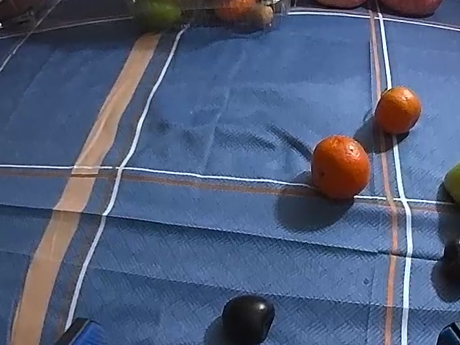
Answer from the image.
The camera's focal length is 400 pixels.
The longer of the dark small fruit at (x=247, y=317) and the orange at (x=337, y=160) in real life is the orange.
Carrying the orange at (x=337, y=160) to the dark small fruit at (x=247, y=317) means a horizontal move to the left in the frame.
Toward the orange at (x=337, y=160), the dark small fruit at (x=247, y=317) must move in the image in this vertical direction: up.
